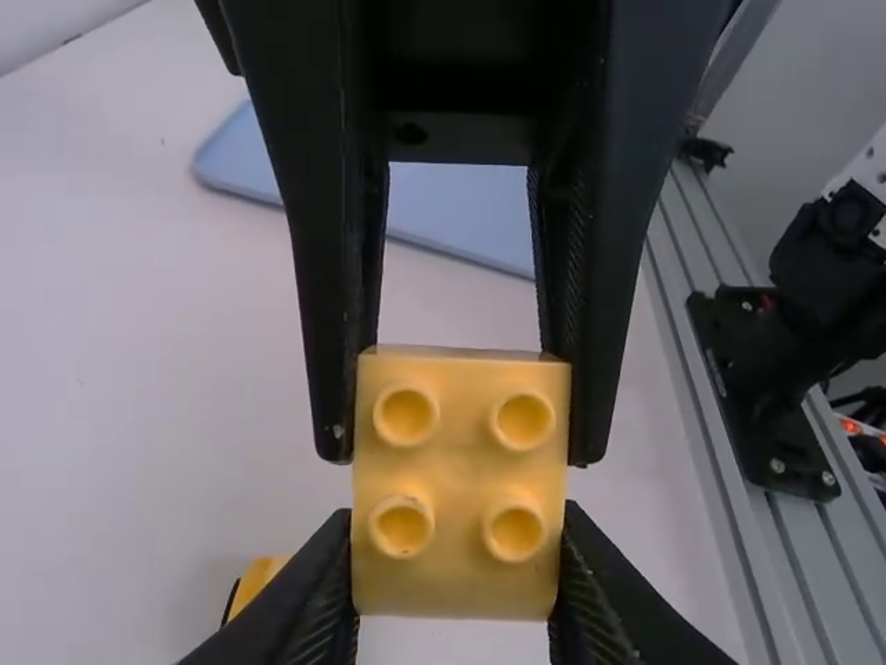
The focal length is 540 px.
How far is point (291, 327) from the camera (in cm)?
40.0
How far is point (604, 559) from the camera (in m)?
0.070
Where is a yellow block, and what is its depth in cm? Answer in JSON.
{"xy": [460, 478], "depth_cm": 7.7}
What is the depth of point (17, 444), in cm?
28.8
